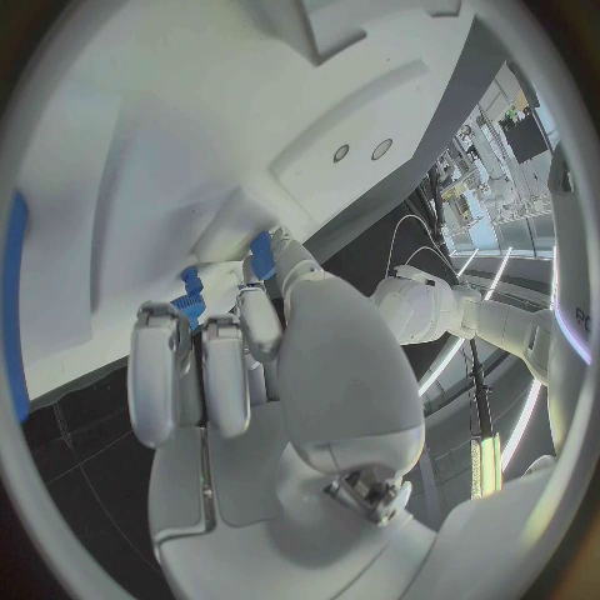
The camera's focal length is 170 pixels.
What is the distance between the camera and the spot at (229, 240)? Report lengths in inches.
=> Depth: 4.2 in.
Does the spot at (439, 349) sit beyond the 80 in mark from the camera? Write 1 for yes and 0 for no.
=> 0
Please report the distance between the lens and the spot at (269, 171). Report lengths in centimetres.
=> Roughly 8.4 cm.
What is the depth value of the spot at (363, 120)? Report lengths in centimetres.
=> I'd estimate 7.0 cm.
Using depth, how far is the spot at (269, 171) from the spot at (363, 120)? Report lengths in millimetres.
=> ~60 mm
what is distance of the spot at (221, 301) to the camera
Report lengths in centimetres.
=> 24.2 cm or so.
